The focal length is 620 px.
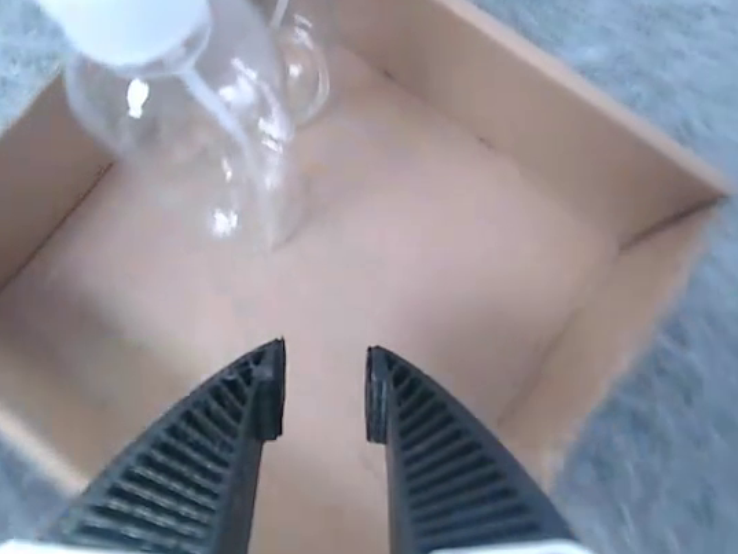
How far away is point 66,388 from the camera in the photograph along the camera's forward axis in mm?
200

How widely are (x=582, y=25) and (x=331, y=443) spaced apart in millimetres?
183

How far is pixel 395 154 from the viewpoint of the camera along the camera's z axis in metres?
0.224

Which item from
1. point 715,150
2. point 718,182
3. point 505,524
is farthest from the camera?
point 715,150

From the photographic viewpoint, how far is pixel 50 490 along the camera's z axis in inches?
7.65

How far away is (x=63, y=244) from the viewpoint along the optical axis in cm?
21.7

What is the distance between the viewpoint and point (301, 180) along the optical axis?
0.221m

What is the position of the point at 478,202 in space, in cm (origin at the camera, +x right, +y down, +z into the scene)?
(3.9, -2.7, 22.1)

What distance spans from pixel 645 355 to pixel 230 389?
0.150 m

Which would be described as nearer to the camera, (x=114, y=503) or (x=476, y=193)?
(x=114, y=503)

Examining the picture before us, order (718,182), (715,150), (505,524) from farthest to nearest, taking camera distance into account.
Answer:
(715,150) → (718,182) → (505,524)

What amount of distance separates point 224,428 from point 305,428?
100mm

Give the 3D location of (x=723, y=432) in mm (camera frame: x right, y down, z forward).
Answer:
(116, 51, 206)

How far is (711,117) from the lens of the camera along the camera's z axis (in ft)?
0.762

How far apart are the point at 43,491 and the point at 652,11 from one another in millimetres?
276

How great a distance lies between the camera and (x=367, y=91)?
229mm

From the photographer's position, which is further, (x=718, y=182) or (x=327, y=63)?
(x=327, y=63)

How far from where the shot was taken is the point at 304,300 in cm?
21.3

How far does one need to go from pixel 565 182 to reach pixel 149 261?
14.7cm

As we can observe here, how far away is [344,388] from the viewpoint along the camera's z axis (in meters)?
0.207

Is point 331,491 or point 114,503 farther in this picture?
point 331,491

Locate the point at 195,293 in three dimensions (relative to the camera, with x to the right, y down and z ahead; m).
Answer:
(-0.059, 0.006, 0.211)

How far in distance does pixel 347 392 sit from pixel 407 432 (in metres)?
0.101
